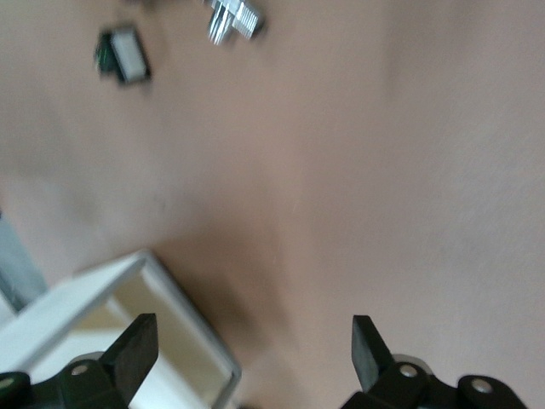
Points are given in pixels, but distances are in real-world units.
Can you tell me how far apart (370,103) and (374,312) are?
22.9cm

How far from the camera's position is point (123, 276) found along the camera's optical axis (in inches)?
18.31

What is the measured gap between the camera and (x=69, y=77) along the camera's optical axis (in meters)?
0.40

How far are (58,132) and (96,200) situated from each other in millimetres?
110

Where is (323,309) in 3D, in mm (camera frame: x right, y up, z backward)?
(58, -124, -402)

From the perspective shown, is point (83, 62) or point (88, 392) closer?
point (88, 392)

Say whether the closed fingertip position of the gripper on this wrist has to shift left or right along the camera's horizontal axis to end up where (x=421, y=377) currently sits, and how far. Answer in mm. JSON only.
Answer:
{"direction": "right", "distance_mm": 56}

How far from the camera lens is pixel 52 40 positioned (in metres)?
0.38

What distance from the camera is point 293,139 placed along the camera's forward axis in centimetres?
30.2

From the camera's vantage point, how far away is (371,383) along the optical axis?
11.9 centimetres

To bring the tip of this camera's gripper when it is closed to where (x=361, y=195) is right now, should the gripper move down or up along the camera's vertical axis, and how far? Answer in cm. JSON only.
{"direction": "up", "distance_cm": 7.4}

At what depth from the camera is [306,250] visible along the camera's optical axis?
0.36m

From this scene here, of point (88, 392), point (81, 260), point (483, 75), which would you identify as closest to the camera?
point (88, 392)

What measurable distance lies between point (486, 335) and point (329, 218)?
187mm

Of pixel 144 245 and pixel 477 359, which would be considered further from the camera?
pixel 144 245

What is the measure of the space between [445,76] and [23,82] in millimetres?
511

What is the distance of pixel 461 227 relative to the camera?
0.27 m

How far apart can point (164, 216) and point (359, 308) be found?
0.28 metres

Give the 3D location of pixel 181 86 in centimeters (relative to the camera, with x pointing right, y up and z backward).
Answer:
(-9.3, 12.1, -32.8)

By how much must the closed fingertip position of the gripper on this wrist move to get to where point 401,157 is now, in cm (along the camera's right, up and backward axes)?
(11.2, 10.3, -10.1)

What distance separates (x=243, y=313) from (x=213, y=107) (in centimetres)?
30.3

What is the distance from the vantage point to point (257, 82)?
0.29m

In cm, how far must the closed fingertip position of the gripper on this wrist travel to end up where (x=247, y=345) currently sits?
39.9

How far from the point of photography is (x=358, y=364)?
0.14m

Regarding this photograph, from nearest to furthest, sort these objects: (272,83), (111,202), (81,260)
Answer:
1. (272,83)
2. (111,202)
3. (81,260)

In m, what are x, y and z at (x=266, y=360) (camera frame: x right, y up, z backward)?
(-0.013, -0.244, -0.525)

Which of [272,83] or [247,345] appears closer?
[272,83]
